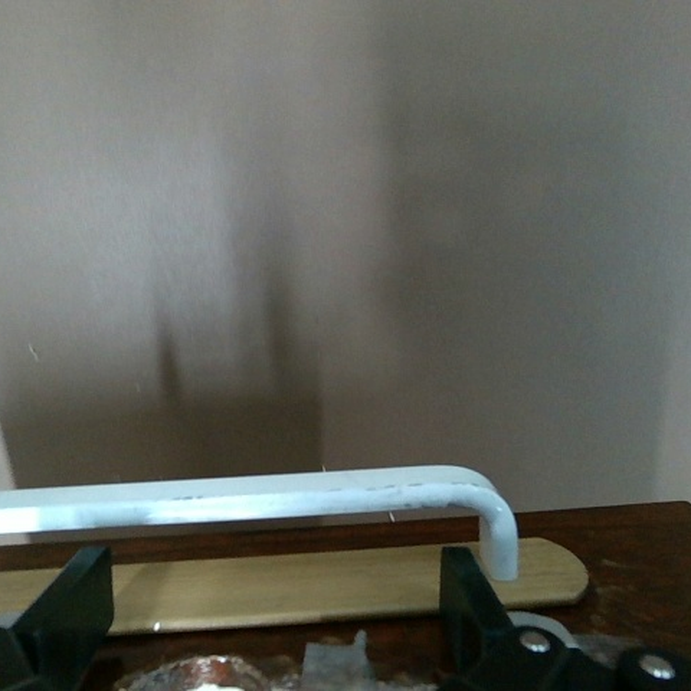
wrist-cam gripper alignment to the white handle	Right: 0.5cm / up: 2.4cm
